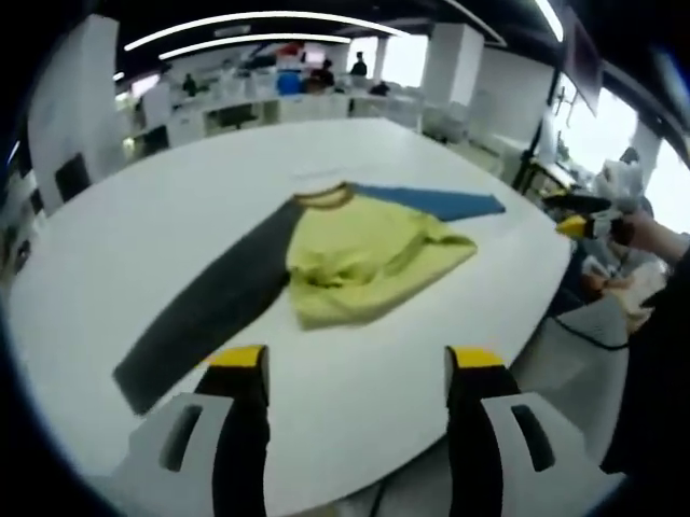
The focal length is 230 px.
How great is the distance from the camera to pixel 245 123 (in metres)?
2.53

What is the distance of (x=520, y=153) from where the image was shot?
65.09 inches

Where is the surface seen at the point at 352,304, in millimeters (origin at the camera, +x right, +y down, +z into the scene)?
(-3, 64, 280)

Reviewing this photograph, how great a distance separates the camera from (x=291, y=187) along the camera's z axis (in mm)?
494

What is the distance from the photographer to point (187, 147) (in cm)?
69.6

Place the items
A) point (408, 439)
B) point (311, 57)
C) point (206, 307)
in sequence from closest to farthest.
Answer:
point (408, 439), point (206, 307), point (311, 57)

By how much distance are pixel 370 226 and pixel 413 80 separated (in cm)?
512.2

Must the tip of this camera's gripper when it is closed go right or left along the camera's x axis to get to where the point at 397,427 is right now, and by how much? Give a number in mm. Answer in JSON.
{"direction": "right", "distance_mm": 48}

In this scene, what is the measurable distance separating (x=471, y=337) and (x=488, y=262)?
18.3 centimetres

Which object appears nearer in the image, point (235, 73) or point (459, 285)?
point (459, 285)

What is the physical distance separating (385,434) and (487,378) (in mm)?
182

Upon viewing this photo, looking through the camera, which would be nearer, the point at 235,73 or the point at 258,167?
the point at 258,167

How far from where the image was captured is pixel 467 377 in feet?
0.24

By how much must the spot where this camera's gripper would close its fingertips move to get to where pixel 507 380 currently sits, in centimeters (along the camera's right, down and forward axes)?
(6.2, 0.0, -6.0)

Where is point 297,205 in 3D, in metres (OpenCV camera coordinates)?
(-0.113, -0.093, 0.437)

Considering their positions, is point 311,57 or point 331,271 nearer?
point 331,271

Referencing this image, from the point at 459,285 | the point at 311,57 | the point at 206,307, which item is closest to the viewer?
the point at 206,307

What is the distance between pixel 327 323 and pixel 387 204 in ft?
0.99

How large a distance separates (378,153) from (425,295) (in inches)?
22.03

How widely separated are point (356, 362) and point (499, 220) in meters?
0.52

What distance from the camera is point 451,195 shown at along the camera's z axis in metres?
0.56

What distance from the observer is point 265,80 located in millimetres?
1720

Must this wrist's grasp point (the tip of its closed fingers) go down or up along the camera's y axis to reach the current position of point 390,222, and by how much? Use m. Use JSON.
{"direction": "up", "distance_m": 0.107}

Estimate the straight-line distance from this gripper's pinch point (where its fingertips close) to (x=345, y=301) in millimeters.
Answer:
158

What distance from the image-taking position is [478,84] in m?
3.38

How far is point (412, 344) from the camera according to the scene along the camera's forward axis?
0.870ft

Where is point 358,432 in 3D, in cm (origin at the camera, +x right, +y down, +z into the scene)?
(0.4, 18.5, 18.2)
